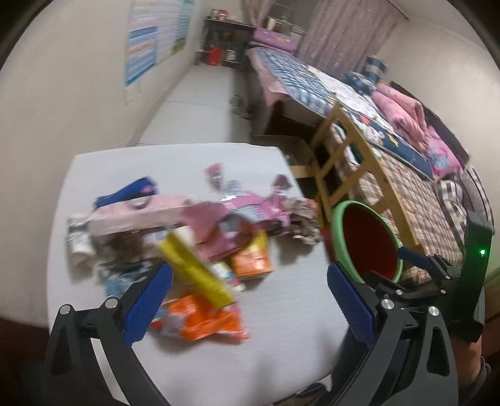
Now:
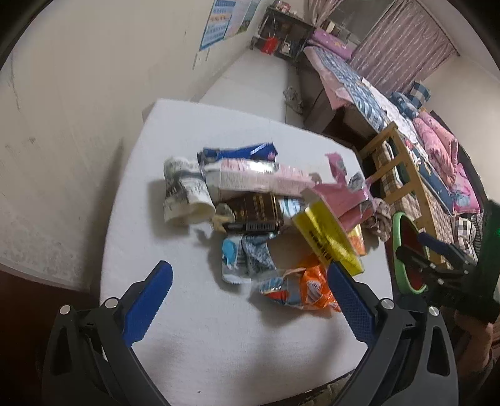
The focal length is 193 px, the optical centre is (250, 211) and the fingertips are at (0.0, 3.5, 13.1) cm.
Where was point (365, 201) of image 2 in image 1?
[227, 217]
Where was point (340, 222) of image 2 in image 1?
[205, 247]
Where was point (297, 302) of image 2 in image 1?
[175, 331]
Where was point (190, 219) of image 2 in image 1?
[87, 263]
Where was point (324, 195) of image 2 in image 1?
[192, 218]
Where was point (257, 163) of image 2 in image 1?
[128, 203]
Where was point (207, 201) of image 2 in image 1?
[82, 250]
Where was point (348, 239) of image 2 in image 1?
[213, 264]
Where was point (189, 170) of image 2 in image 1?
[76, 224]
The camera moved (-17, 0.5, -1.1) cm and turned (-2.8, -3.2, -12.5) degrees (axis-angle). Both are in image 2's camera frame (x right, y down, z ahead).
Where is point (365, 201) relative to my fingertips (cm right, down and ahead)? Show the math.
Same point in image 1: (227, 217)
Lens distortion: too large to triangulate
Estimated depth ~ 23.0 cm
Right of the camera ~ 15.6 cm
Down from the camera ~ -1.3 cm
Offset = (right, down, depth) - fingertips = (15.6, -1.3, 23.0) - (0.0, 3.5, 13.1) = (15.6, -4.8, 9.9) cm
Would closing now pinch that exact spot? no
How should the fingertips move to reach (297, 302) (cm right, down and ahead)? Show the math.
Same point in image 1: (175, 331)
Lens distortion: too large to triangulate
Estimated depth ~ 20.7 cm
Right of the camera ~ 5.6 cm
Down from the camera ~ 10.9 cm
Offset = (right, down, depth) - fingertips = (5.6, 10.9, 20.7) - (0.0, 3.5, 13.1) = (5.6, 7.4, 7.6) cm
Would closing now pinch that exact spot? no
